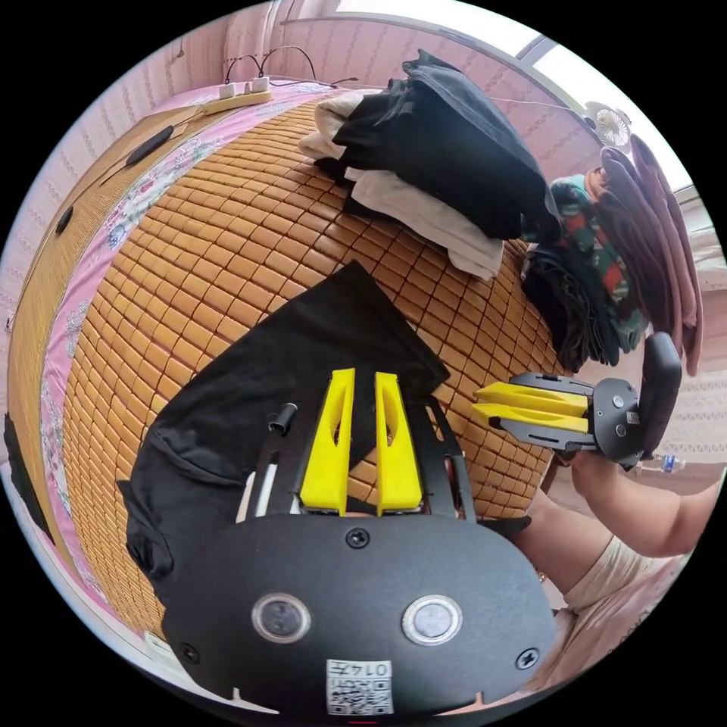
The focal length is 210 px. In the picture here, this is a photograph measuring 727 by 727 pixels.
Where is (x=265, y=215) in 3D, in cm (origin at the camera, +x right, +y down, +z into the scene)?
(-14.7, -22.5, 23.8)

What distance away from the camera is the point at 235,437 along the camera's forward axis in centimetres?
21.8

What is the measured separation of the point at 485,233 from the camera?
241 mm

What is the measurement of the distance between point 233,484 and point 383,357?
24.9 cm

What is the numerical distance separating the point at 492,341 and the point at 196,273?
44.8 centimetres

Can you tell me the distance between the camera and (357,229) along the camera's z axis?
26.5 centimetres

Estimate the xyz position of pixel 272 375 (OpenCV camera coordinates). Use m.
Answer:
(-0.110, 0.005, 0.231)

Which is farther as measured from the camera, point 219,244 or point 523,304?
point 523,304

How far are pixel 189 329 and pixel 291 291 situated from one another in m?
0.145

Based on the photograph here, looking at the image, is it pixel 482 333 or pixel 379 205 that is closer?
pixel 379 205

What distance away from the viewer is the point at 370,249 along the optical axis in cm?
26.8

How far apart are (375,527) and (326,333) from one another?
22.2 cm

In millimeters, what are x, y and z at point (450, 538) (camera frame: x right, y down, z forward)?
(22, 45, 44)

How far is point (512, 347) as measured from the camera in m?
0.311

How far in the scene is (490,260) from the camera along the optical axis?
255mm

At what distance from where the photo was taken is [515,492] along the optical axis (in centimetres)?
30.6

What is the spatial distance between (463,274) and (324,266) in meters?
0.214

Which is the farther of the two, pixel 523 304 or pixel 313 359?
pixel 523 304

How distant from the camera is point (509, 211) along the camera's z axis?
0.184 meters

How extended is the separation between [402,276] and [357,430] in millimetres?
213

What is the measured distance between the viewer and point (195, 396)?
209mm
